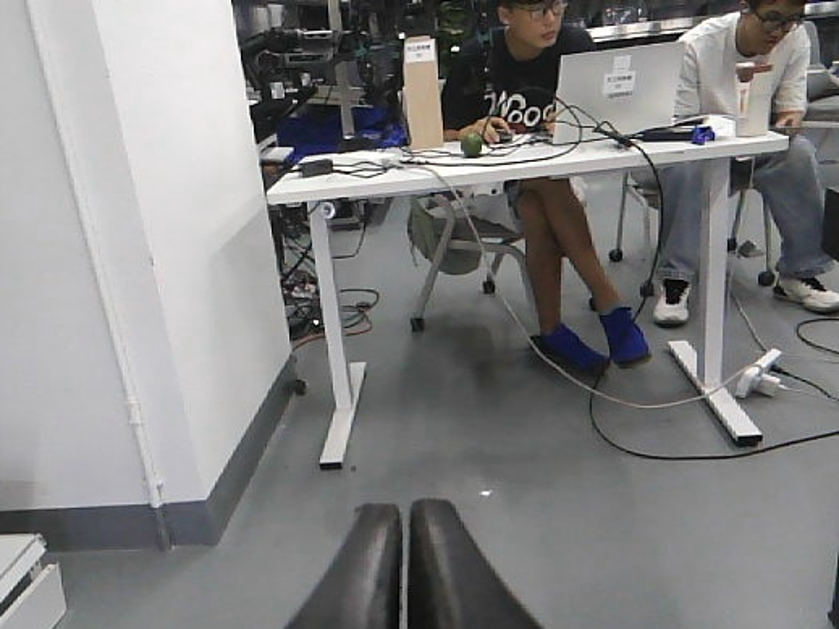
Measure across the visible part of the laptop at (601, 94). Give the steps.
True size ≈ 31.2 cm
Edge pixels: (556, 100), (677, 85)
Size in pixels = √((677 - 556)² + (100 - 85)²) = 122 px
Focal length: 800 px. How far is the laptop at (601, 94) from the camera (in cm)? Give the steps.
Distance = focal length × true size / size in pixels = 800 × 31.2 / 122 = 204.6 cm
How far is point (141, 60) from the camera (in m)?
1.594
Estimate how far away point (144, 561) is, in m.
1.794
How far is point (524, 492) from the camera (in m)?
1.899
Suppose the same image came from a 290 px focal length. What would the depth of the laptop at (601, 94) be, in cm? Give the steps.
Distance = focal length × true size / size in pixels = 290 × 31.2 / 122 = 74.2 cm
